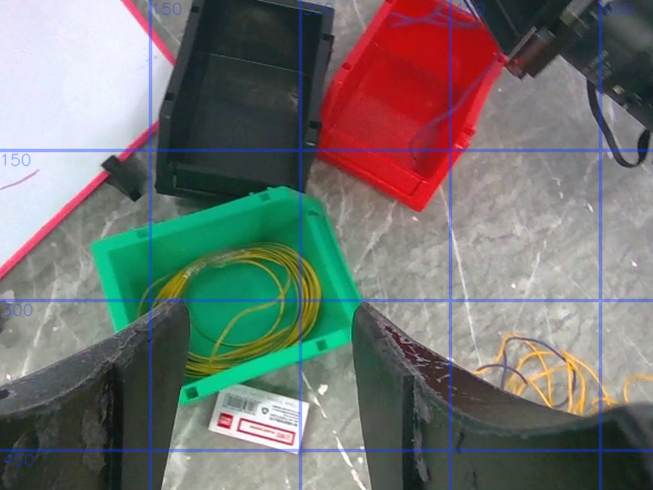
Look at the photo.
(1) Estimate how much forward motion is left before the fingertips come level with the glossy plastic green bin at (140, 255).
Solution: The glossy plastic green bin at (140, 255) is 135 mm ahead.
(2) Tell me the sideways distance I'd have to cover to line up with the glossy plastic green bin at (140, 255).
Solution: Something like 101 mm left.
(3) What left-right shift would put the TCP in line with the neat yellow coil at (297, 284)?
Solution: Close to 12 mm right.
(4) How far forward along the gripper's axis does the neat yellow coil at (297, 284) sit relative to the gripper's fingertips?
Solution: 151 mm along the approach axis.
